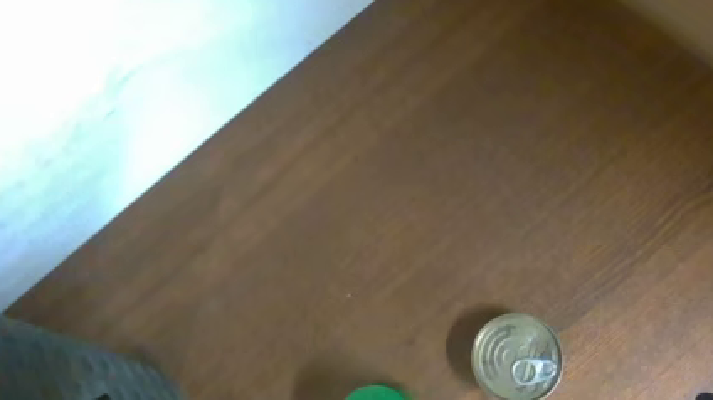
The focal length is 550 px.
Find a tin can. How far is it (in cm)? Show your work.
Position in the image: (515, 345)
Endpoints: (471, 358), (562, 358)
Size in the image = 562 - 471 = 91 px
True size: about 7.5 cm
Depth = focal length * true size / size in the image = 550 * 7.5 / 91 = 45.3 cm
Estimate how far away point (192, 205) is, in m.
0.612
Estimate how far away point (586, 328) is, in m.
0.483
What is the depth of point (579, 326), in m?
0.484
